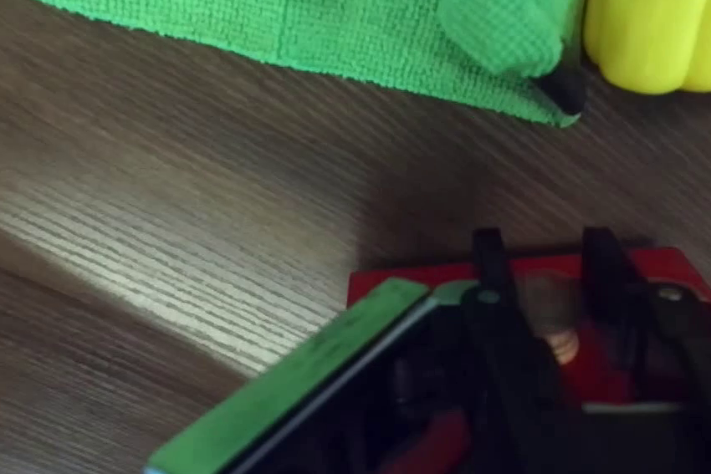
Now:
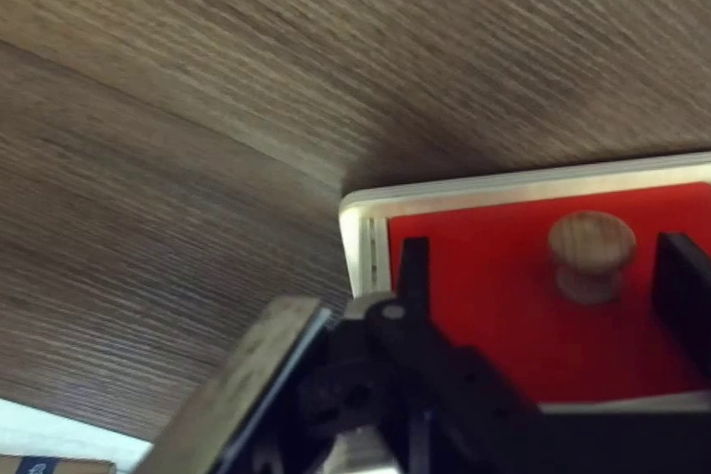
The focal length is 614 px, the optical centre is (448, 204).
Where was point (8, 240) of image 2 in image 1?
[26, 434]
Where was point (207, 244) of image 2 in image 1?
hidden
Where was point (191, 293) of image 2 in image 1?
out of view
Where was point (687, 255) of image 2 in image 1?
on the gripper
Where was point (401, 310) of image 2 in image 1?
on the gripper
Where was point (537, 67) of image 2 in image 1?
hidden
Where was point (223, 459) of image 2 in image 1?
on the gripper
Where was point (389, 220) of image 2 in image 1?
hidden
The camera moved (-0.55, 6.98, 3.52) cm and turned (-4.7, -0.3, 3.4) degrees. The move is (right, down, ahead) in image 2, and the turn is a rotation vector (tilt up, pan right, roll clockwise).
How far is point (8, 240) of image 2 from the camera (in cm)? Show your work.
In image 1: (26, 434)
Lens distortion: small
Without the rotation = (26, 434) rotated by (4.7, 0.3, -3.4) degrees = (55, 401)
Shift in y = 401 - 240 = 161 px
Pixels from centre = 401 - 204 = 197 px
Depth = (focal length * move down - pixels from centre * move ahead) / shift = (614 * 6.98 - 197 * 3.52) / 161 = (4285.72 - 693.44) / 161 = 3592.28 / 161 = 22.3 cm
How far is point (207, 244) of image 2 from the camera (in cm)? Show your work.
In image 1: hidden, so can't triangulate
Estimated depth ~ 23.2 cm
